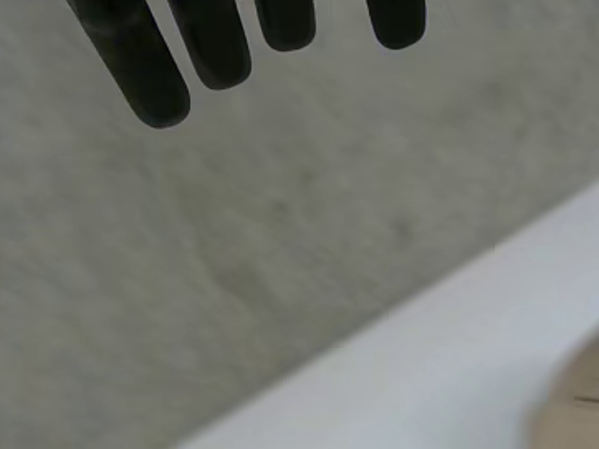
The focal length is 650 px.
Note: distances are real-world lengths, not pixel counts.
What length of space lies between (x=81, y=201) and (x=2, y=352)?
14.0cm

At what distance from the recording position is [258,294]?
25.58 inches

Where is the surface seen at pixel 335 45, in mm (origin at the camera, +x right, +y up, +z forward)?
(37, 183, 666)

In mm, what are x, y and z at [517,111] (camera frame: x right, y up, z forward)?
(259, 135, 749)

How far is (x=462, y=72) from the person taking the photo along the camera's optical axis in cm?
72.0

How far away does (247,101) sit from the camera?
2.093 feet

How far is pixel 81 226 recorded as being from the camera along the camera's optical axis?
593 mm

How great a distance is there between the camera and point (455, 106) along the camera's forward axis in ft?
2.360

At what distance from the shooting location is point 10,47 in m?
0.568

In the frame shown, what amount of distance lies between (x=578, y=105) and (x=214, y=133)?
0.459 m

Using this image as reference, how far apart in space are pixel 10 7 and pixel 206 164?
20.2 cm

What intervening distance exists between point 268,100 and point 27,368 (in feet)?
1.050

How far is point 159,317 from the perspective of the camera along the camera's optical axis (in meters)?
0.619

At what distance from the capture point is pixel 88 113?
59.1 centimetres

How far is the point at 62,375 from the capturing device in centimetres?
59.4

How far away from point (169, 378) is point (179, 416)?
38 mm

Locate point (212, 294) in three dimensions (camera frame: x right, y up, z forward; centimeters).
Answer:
(-8.0, -6.6, 63.4)

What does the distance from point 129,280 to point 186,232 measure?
0.214ft
